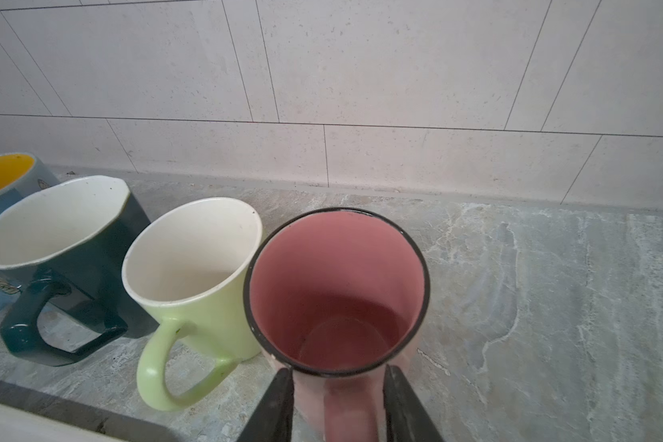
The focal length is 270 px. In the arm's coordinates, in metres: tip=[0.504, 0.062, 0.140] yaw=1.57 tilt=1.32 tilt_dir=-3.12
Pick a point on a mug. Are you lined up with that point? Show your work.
Mug: at (56, 242)
Spot straight below the gripper: (334, 383)
Offset right in the picture ≈ -0.207 m
Offset up in the picture ≈ 0.108 m
Picture right, in the arm's axes = (cos(yaw), sin(yaw)) = (cos(1.57), sin(1.57)) = (0.001, 1.000)
Picture up, in the arm's axes = (-sin(yaw), cos(yaw)) = (-1.000, 0.001)
Move = offset right × picture right + offset up × picture up = -0.207 × (0.001, 1.000) + 0.108 × (-1.000, 0.001) = (-0.108, -0.207) m
Target = tip + move = (0.504, 0.062) + (-0.108, -0.207) = (0.396, -0.145) m
Distance to move = √((-0.108)² + (-0.207)²) = 0.233 m
Lined up (within 0.02 m)? 0.233 ≥ 0.02, so no
